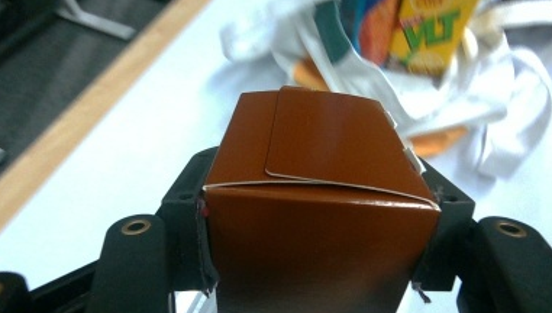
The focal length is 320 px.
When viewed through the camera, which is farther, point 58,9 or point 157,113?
point 58,9

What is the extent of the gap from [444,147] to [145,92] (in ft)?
1.11

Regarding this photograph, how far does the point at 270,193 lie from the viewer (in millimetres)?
71

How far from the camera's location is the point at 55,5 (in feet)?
5.32

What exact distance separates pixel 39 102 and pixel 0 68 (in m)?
0.35

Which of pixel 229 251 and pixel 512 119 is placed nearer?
pixel 229 251

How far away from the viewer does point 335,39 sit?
0.836 ft

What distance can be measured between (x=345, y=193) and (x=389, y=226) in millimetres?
13

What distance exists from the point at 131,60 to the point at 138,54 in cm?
1.4

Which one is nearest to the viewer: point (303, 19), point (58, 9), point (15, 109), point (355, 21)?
point (355, 21)

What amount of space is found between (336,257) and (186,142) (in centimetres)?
28.9

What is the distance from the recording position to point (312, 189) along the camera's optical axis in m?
0.07

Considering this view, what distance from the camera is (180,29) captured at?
0.48 metres

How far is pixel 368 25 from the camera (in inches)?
11.04

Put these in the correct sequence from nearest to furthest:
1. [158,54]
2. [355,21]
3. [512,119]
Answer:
[355,21] < [512,119] < [158,54]

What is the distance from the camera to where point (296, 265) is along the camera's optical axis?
80 millimetres

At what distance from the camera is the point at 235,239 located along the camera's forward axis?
0.253ft

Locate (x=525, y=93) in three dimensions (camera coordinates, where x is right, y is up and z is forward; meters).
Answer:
(0.266, 0.067, 0.336)

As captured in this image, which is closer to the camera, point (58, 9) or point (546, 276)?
point (546, 276)

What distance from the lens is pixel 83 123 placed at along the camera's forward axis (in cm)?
39.5

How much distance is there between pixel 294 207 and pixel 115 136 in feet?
1.11

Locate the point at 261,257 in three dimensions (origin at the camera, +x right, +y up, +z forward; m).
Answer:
(-0.004, -0.026, 0.079)

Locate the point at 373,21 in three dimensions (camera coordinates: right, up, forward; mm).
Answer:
(86, 121, 282)
